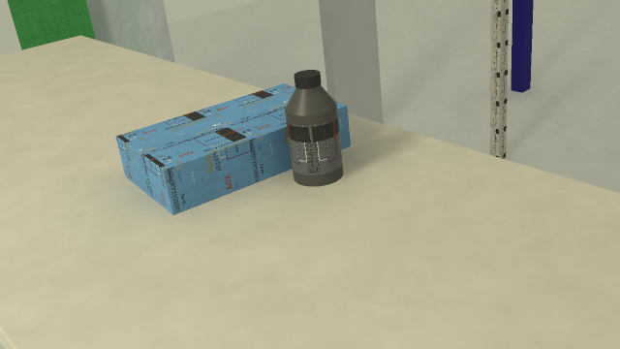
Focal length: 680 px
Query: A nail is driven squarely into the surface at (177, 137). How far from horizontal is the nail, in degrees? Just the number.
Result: 90
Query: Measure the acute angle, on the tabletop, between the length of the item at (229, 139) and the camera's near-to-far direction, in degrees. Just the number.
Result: 58
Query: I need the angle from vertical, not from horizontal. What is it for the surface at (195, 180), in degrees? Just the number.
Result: 0
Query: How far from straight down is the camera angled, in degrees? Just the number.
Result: 65
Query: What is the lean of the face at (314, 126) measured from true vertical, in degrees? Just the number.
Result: 0
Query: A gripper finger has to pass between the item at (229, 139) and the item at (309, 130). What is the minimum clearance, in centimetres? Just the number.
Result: 1
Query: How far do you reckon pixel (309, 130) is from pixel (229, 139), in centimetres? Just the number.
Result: 10
